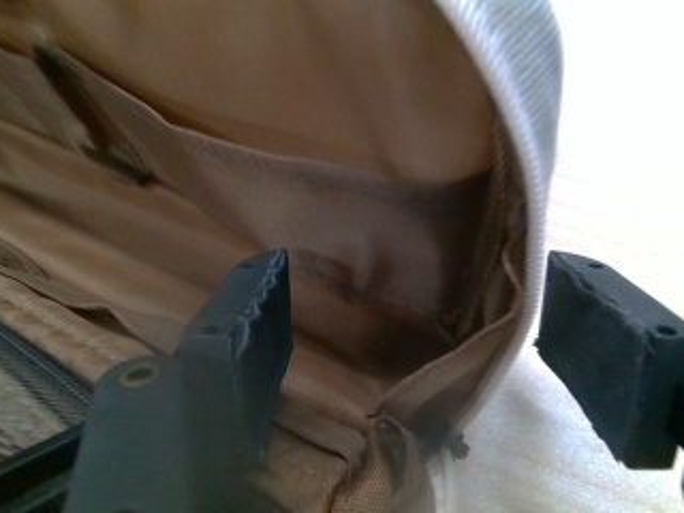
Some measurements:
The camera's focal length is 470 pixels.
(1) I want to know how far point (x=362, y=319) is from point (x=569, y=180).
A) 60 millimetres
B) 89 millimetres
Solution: B)
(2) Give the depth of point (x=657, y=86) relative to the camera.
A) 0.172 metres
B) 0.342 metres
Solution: A)
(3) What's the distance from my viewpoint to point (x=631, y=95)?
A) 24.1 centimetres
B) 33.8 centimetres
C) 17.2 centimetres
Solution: C)
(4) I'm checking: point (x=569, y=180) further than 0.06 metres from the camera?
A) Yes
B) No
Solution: A)
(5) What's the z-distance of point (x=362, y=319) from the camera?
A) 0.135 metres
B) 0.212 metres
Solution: A)
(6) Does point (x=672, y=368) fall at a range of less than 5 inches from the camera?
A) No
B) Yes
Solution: B)
